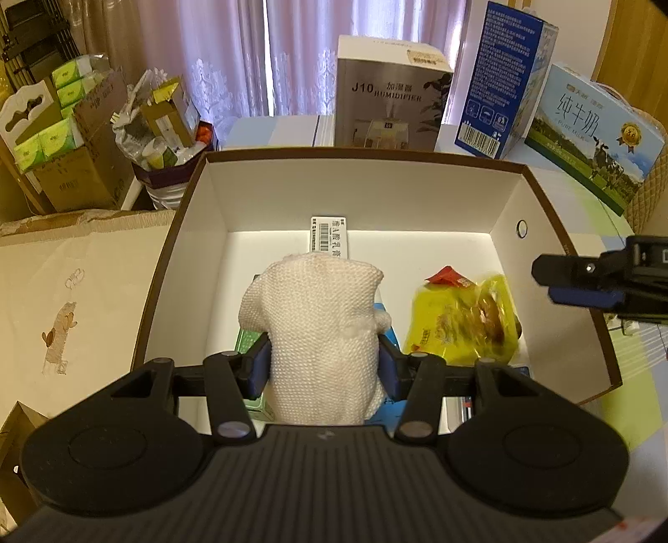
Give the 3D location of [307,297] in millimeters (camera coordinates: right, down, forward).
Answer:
(-8, 13, 124)

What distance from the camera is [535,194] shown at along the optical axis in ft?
0.88

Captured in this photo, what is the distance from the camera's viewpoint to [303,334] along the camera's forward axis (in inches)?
4.72

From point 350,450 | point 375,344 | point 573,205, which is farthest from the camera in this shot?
point 573,205

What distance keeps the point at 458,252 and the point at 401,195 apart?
0.10 meters

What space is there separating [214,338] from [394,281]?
196 millimetres

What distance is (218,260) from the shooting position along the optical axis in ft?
1.06

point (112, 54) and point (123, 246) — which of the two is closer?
point (123, 246)

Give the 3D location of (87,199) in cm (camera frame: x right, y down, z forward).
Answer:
(-78.1, -21.4, 77.8)

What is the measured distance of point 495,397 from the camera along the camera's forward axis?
0.224 feet

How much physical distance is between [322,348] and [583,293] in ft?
0.44

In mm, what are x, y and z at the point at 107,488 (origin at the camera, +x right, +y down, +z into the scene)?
(-40, 41, 35)

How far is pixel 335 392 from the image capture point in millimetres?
115

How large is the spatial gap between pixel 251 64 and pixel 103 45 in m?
0.80

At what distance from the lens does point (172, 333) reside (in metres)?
0.21

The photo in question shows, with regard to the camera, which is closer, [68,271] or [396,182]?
[396,182]

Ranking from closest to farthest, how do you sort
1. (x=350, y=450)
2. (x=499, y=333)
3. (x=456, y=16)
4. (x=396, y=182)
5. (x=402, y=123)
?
(x=350, y=450) → (x=499, y=333) → (x=396, y=182) → (x=402, y=123) → (x=456, y=16)

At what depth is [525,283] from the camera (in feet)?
0.96

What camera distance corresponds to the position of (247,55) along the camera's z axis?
3.635 feet

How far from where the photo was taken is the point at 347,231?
368 mm

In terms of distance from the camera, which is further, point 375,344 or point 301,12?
point 301,12

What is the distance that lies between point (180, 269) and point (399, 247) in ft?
0.79

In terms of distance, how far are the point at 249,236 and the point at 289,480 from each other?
33.5 cm
